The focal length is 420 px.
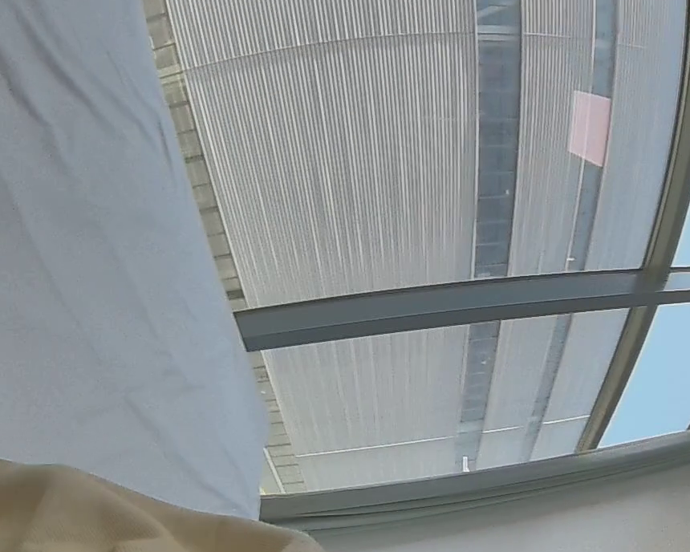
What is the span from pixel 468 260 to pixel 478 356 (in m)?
0.396

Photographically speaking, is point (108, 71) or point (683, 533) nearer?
point (108, 71)

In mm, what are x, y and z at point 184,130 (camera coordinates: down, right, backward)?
(-441, -460, -1187)

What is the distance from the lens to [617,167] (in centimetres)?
135.4

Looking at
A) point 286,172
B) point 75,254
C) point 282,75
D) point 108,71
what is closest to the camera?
point 75,254

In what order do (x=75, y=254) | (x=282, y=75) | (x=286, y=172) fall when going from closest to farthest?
(x=75, y=254) < (x=282, y=75) < (x=286, y=172)

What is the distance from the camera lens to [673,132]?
1293mm

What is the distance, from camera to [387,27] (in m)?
1.107

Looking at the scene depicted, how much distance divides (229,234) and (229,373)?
1.529 feet

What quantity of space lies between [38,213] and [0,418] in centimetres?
26.3

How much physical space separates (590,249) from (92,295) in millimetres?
1634

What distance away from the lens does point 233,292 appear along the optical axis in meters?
1.488

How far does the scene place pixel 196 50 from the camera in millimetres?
1066

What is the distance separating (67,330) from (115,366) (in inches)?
4.83

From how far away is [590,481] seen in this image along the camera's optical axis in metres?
1.850

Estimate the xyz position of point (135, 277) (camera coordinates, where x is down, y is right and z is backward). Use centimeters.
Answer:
(-1.1, -37.9, -72.0)

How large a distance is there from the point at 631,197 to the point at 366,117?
102.6cm

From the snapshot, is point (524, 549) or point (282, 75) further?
point (524, 549)

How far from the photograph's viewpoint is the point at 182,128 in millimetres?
1184

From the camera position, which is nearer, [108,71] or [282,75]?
[108,71]

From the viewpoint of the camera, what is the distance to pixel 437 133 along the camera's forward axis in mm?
1272

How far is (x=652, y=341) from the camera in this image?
1699mm

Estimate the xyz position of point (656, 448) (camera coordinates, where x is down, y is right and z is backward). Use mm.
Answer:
(844, 1736, -1829)
